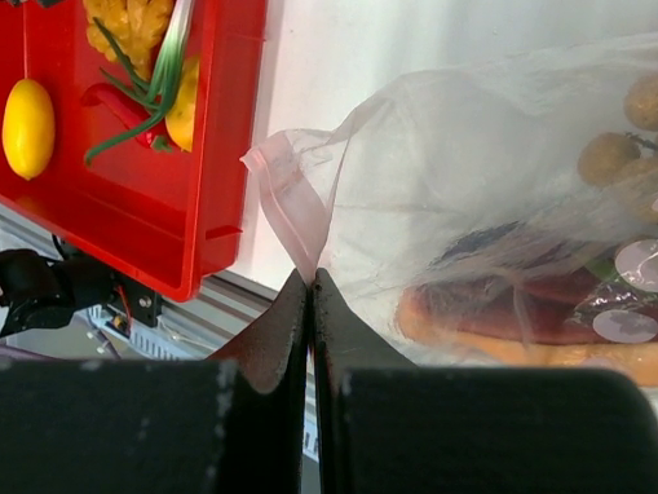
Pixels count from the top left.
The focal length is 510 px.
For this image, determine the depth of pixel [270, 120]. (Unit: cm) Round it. 45 cm
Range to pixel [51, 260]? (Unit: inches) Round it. 23 in
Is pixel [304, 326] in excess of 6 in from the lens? no
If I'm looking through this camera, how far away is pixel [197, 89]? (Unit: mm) 371 mm
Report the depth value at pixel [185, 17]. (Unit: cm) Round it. 36 cm
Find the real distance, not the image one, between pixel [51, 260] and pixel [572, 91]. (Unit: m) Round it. 0.58 m
